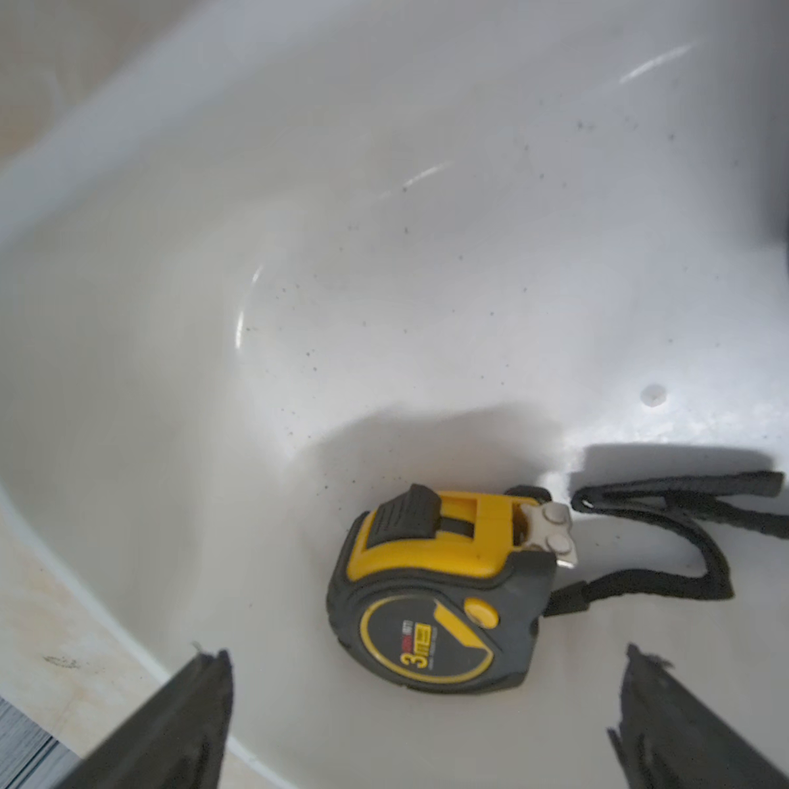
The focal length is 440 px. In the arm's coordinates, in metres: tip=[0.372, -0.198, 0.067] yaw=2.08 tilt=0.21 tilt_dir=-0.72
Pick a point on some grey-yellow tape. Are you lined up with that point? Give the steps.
Grey-yellow tape: at (434, 601)
Spot straight below the gripper: (421, 596)
Error right in the picture ≈ 0.003 m
Error up in the picture ≈ -0.001 m
Picture right, in the arm's axes = (cos(yaw), sin(yaw)) = (cos(2.08), sin(2.08)) = (-0.487, 0.873)
Picture up, in the arm's axes = (-sin(yaw), cos(yaw)) = (-0.873, -0.487)
Move = error right · picture right + error up · picture up = 0.003 · (-0.487, 0.873) + (-0.001) · (-0.873, -0.487) = (-0.001, 0.003) m
New position = tip + move = (0.372, -0.198) + (-0.001, 0.003) = (0.371, -0.195) m
Distance to move = √((-0.001)² + 0.003²) = 0.003 m
Lined up (within 0.02 m)? 0.003 < 0.02, so yes
